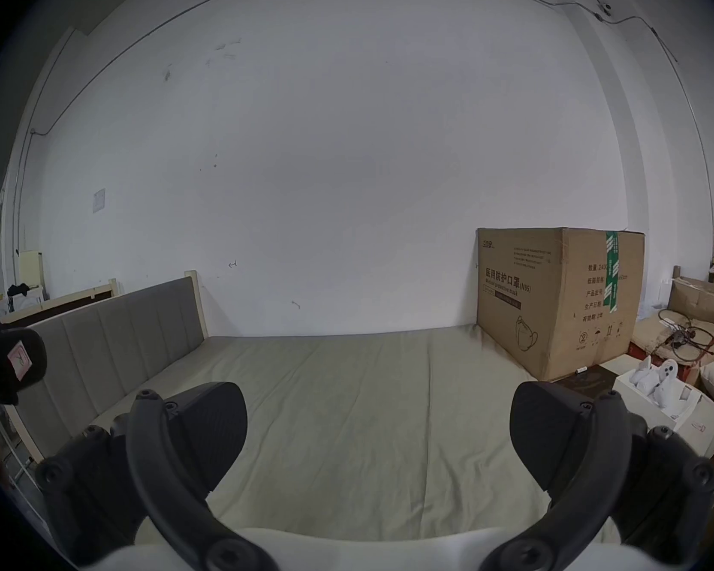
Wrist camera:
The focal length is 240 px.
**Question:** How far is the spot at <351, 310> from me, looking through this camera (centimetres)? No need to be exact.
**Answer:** Close to 119cm.

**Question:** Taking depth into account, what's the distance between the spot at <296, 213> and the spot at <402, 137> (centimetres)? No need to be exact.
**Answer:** Around 63cm, point to point.

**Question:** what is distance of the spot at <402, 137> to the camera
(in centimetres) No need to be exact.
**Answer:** 101cm or so.

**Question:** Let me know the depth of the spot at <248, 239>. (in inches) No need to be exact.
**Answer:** Around 45in.

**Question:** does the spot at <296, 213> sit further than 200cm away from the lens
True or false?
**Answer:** False.

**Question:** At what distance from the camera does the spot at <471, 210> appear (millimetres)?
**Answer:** 1068mm.

